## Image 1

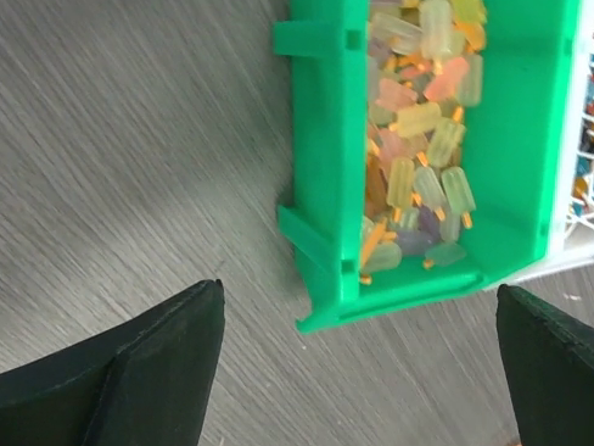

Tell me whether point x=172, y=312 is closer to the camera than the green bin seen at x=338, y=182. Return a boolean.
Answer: True
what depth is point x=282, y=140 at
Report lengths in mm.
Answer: 275 mm.
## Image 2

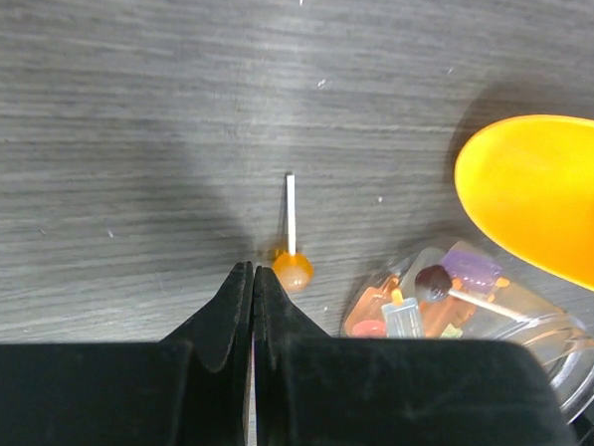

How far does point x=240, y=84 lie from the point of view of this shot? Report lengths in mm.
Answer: 119 mm.
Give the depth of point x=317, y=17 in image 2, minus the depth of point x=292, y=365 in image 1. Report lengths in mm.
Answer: -197 mm.
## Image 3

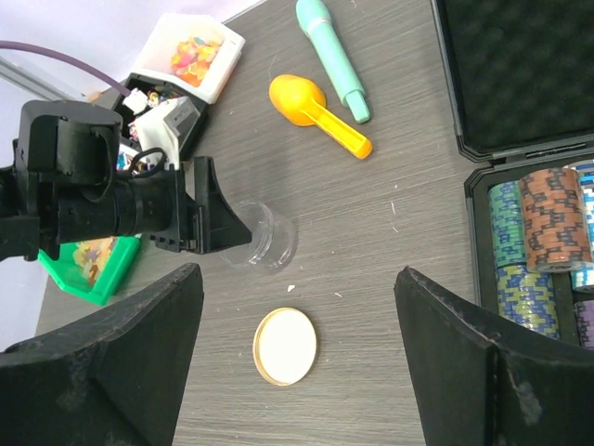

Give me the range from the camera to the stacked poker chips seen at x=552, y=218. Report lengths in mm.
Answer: 264 mm.
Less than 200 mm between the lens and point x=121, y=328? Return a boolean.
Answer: True
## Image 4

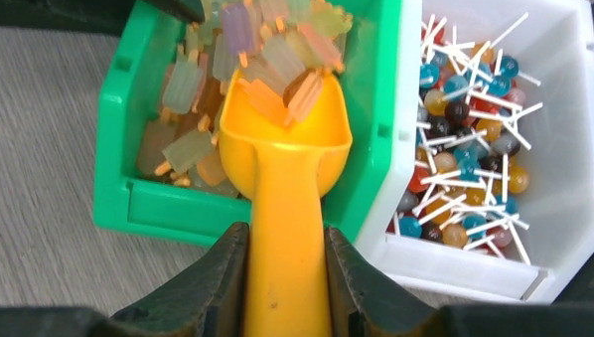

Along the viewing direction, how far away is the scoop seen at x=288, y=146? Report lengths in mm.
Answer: 158 mm.
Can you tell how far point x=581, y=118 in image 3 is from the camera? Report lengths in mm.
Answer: 313 mm.
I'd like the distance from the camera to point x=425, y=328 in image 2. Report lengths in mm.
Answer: 178 mm.
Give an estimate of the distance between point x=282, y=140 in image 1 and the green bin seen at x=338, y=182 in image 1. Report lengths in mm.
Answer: 73 mm.
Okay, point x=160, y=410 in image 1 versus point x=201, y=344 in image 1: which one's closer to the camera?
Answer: Point x=160, y=410 in image 1.
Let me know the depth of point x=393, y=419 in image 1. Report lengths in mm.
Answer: 360 mm.
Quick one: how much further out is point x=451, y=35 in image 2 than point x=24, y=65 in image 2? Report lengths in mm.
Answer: 48 mm.
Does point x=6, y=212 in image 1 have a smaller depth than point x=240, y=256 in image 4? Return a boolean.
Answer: False
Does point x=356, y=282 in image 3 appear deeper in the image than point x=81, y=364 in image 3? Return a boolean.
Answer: True
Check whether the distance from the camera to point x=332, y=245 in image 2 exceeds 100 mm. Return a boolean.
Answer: True
